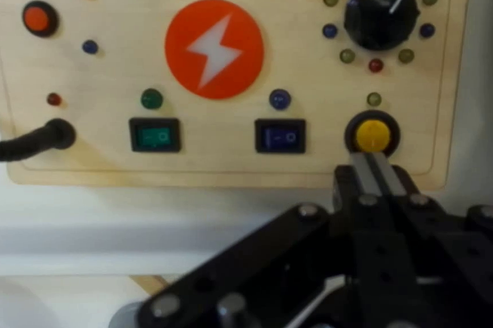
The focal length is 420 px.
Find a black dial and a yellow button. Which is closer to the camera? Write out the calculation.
Black dial: at (381, 13), depth ~ 15.0 cm
Yellow button: at (373, 137), depth ~ 17.2 cm
Compare the depths: 15.0 < 17.2
Answer: black dial
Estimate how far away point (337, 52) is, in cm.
16.5
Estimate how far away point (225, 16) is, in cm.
16.2
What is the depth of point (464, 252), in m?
0.098
